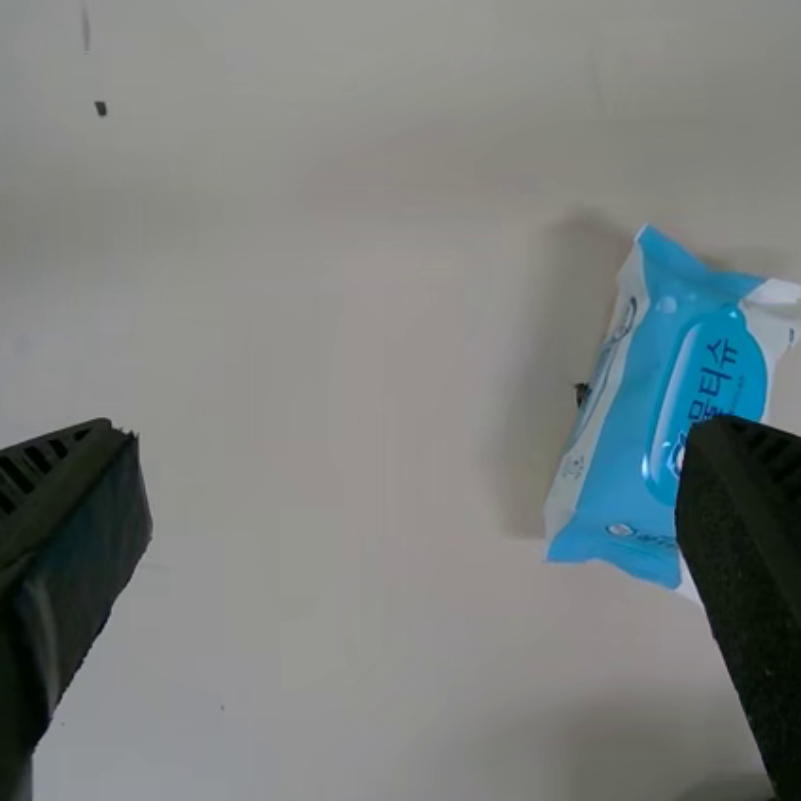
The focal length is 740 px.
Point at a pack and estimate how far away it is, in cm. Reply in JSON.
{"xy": [671, 407], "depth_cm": 28.9}
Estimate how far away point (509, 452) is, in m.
0.33
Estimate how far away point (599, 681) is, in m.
0.33
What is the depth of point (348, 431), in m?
0.32
